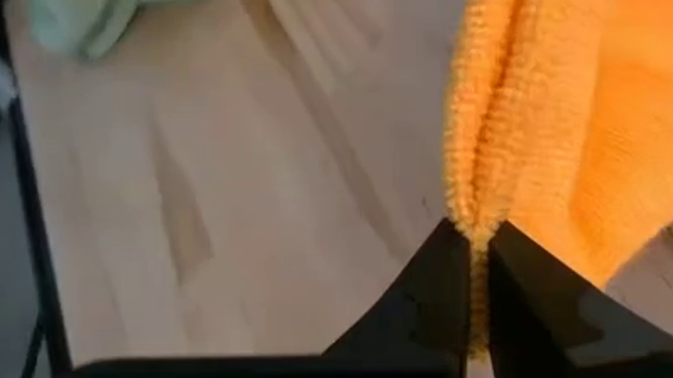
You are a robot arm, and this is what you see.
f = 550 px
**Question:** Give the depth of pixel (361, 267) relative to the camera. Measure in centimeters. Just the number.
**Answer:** 22.4

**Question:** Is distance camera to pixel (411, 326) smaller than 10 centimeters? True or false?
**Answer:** true

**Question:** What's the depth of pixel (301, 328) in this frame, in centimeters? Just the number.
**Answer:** 24.0

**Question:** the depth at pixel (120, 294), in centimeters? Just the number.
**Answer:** 32.8

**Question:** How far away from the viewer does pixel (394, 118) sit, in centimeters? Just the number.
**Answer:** 22.3

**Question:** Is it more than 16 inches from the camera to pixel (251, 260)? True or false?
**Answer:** false

